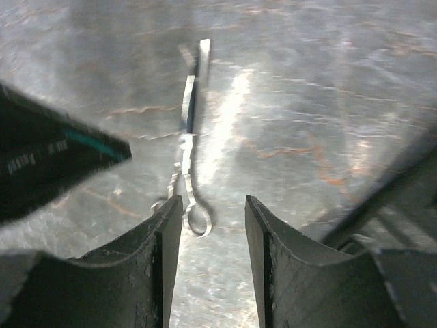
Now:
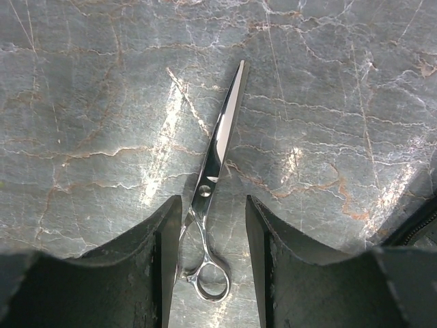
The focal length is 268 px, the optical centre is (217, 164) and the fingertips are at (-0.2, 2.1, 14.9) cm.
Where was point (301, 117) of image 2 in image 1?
[283, 89]
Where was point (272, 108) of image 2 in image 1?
[258, 81]
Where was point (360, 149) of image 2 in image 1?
[336, 121]
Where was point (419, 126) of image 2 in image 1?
[392, 102]
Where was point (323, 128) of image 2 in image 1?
[302, 100]
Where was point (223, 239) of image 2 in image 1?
[207, 186]
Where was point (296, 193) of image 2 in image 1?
[279, 155]
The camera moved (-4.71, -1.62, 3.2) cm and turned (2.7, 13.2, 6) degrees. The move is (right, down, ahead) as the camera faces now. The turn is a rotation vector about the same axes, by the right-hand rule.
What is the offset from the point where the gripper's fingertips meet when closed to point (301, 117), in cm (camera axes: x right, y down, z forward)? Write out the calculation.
Same point in image 1: (283, 89)
Lens distortion: small
Without the rotation = (283, 89) rotated by (-2.7, -13.2, -6) degrees = (212, 101)
Parallax in x = 212 − 301 = -89 px
Pixels from centre = 212 − 217 = -5 px
Depth = (focal length × move right − pixels from centre × move ahead) ÷ parallax = (268 × (-4.71) − (-5) × 3.2) ÷ (-89) = (-1262.28 − (-16)) ÷ (-89) = -1246.28 ÷ (-89) = 14.0 cm
Right of the camera = (x − centre x) × depth ÷ focal length = (301 − 217) × 14.0 ÷ 268 = 4.4 cm
Down from the camera = (y − centre y) × depth ÷ focal length = (117 − 164) × 14.0 ÷ 268 = -2.5 cm
Offset = (right, down, depth) − fingertips = (4.4, -2.5, 14.0) − (-0.2, 2.1, 14.9) = (4.6, -4.6, -0.9) cm
Would the fingertips close on that exact spot? no
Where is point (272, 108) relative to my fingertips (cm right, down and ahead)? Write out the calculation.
Same point in image 1: (258, 81)
Lens distortion: small
Without the rotation = (258, 81) rotated by (-2.7, -13.2, -6) degrees = (188, 95)
Parallax in x = 188 − 272 = -84 px
Pixels from centre = 188 − 217 = -29 px
Depth = (focal length × move right − pixels from centre × move ahead) ÷ parallax = (268 × (-4.71) − (-29) × 3.2) ÷ (-84) = (-1262.28 − (-92.8)) ÷ (-84) = -1169.48 ÷ (-84) = 13.9 cm
Right of the camera = (x − centre x) × depth ÷ focal length = (272 − 217) × 13.9 ÷ 268 = 2.9 cm
Down from the camera = (y − centre y) × depth ÷ focal length = (108 − 164) × 13.9 ÷ 268 = -2.9 cm
Offset = (right, down, depth) − fingertips = (2.9, -2.9, 13.9) − (-0.2, 2.1, 14.9) = (3.1, -5.0, -1.0) cm
Would the fingertips close on that exact spot? no
